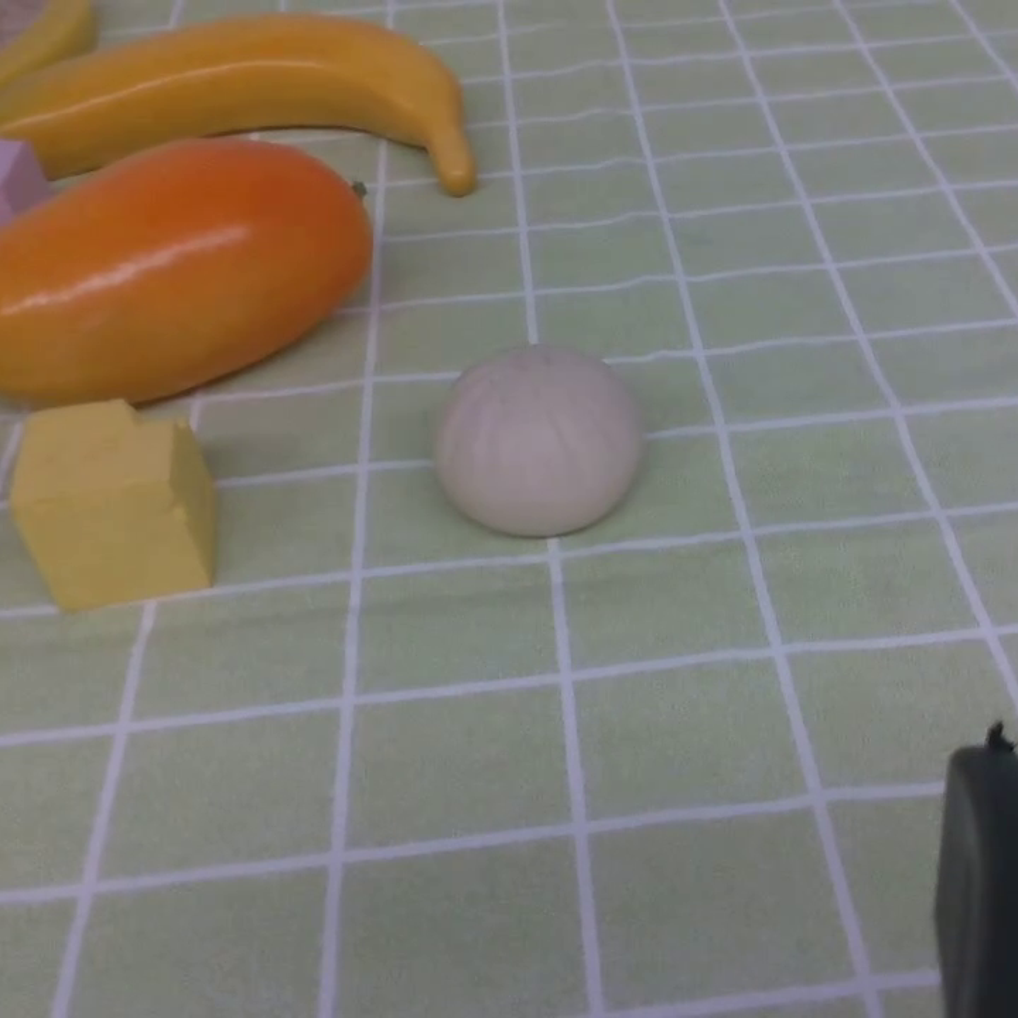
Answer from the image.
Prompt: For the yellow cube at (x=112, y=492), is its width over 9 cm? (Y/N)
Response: N

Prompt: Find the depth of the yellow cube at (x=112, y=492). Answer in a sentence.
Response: The z-distance from the camera to the yellow cube at (x=112, y=492) is 11.4 in.

